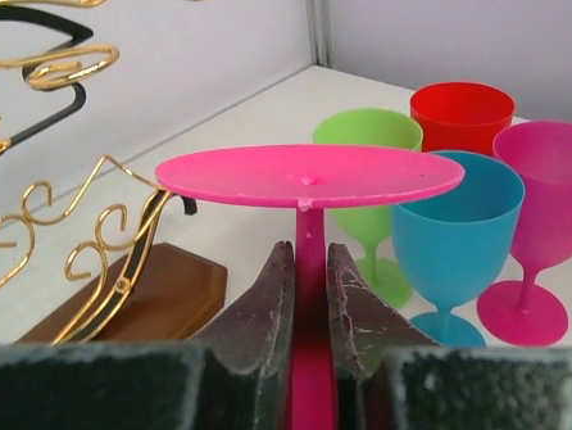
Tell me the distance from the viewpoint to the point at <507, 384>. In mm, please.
about 32mm
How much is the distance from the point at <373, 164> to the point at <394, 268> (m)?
about 0.37m
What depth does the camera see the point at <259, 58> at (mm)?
about 860mm
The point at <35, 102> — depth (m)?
about 0.63m
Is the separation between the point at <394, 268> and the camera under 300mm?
no
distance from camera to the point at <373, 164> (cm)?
about 13cm
